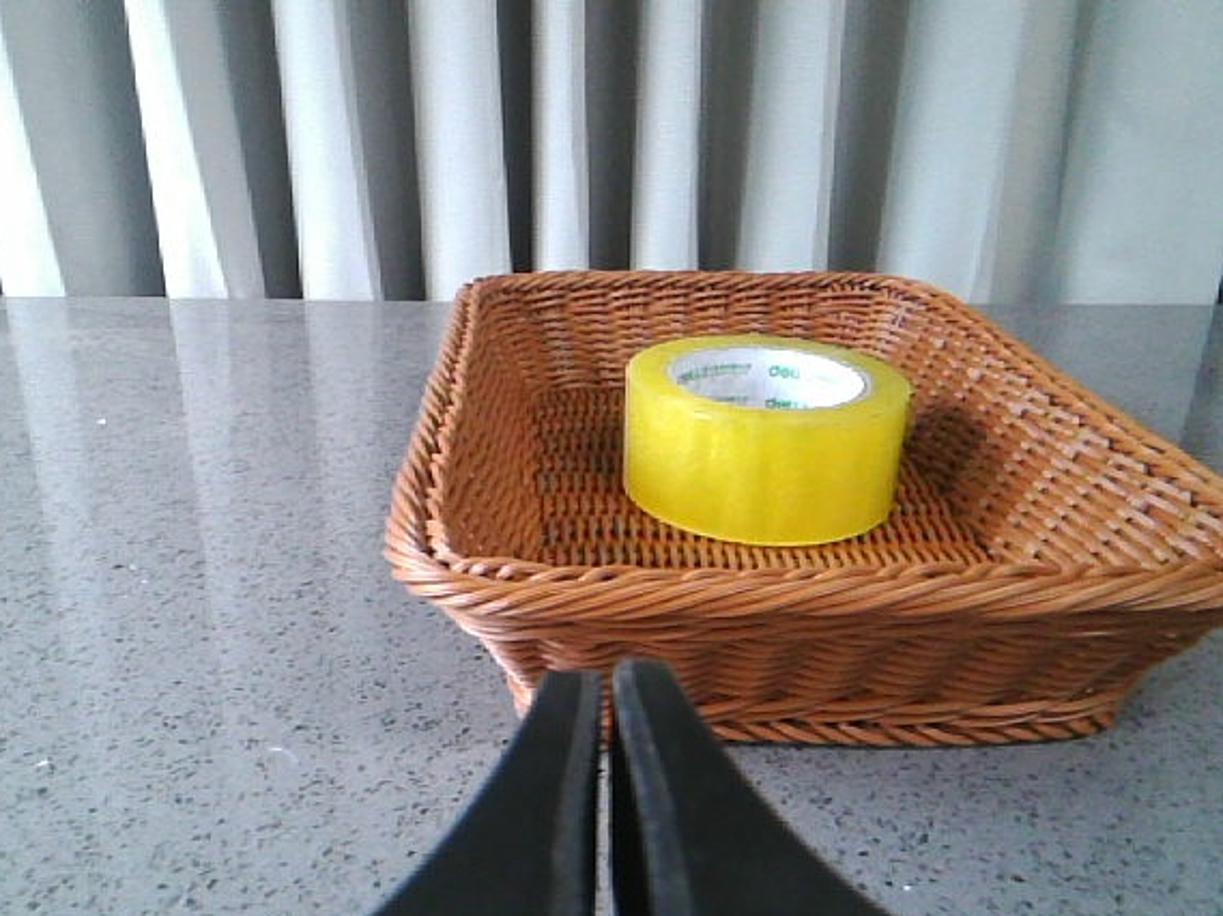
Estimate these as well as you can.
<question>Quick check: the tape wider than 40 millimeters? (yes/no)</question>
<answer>Yes</answer>
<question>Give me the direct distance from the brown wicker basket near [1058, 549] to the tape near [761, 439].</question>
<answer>107 millimeters</answer>
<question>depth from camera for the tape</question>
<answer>374 millimeters</answer>
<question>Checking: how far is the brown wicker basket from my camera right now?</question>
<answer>361 millimeters</answer>
